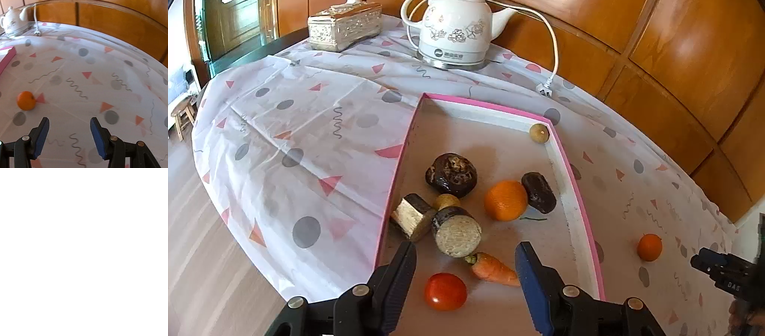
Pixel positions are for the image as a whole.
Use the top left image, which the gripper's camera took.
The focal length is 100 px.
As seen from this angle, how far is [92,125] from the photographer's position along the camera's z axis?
104mm

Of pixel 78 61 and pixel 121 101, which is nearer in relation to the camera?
pixel 121 101

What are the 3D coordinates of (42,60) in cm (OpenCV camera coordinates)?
(-12.1, -7.3, 26.3)

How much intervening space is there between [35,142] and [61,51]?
0.278 meters

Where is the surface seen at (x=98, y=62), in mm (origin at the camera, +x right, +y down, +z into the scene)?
(44, -62, 271)

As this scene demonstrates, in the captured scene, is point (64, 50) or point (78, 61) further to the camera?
point (64, 50)

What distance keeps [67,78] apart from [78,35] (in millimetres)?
211

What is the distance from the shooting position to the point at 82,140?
14.8 centimetres

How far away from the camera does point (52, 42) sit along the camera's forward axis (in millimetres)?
300

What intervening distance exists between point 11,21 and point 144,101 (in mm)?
633

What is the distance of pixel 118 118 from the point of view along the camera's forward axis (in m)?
0.180

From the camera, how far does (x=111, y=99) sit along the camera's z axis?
20.6cm

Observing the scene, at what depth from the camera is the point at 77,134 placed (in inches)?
6.08

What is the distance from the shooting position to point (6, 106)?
163mm

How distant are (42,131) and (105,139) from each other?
0.060 metres

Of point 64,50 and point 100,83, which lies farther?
point 64,50

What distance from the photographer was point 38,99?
7.34 inches
